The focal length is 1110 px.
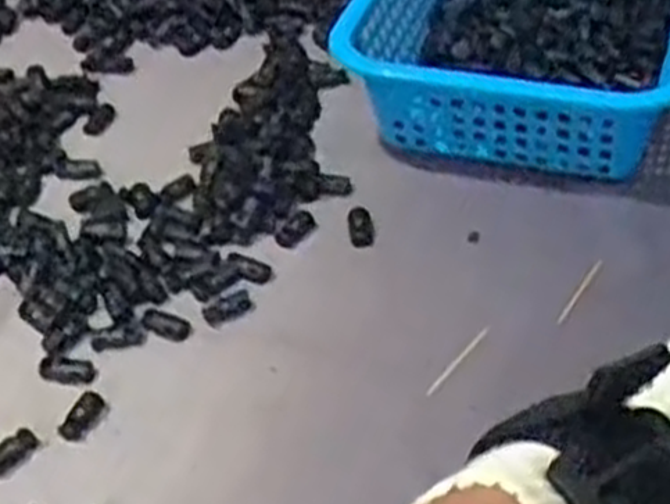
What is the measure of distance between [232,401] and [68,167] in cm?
23.1

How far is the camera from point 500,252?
2.192ft

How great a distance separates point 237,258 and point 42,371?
0.130m

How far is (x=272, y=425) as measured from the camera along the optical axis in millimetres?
571

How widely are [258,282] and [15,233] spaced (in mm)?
151

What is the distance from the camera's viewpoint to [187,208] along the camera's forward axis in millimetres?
696

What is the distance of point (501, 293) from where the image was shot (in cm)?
64.8

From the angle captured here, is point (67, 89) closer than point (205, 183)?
No

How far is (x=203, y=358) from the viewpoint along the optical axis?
60.5 cm

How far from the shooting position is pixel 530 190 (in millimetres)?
697

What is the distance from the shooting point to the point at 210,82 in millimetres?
830

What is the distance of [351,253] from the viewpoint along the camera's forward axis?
26.43 inches

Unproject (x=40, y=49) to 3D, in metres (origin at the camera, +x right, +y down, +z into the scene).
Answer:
(-0.219, -0.150, 0.872)

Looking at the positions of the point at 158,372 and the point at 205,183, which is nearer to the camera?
the point at 158,372

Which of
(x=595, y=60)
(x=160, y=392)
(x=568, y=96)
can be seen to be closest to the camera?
(x=160, y=392)

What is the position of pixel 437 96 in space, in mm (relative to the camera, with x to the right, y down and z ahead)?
(64, -95, 690)

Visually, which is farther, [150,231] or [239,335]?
[150,231]

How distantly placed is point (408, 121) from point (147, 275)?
194 millimetres

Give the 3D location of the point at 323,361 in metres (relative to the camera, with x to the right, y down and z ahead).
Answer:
(-0.006, 0.059, 0.597)

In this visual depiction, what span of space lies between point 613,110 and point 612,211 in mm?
75

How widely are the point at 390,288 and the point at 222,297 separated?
9.7 centimetres

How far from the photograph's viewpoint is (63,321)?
2.072 ft

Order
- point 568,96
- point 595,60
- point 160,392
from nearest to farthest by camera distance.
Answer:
point 160,392 < point 568,96 < point 595,60
